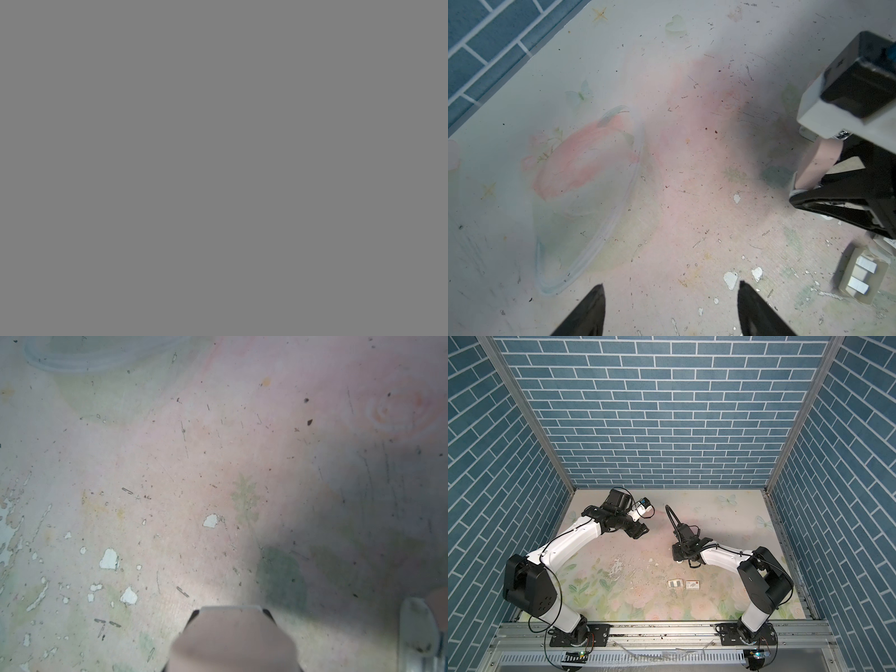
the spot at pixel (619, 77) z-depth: 32.0 centimetres
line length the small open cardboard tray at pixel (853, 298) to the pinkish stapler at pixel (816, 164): 19.4 centimetres
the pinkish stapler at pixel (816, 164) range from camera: 16.3 centimetres
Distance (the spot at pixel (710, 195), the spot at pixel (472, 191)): 35.5 centimetres
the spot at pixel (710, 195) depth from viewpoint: 26.6 centimetres
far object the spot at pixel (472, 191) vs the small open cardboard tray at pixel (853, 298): the spot at pixel (472, 191)
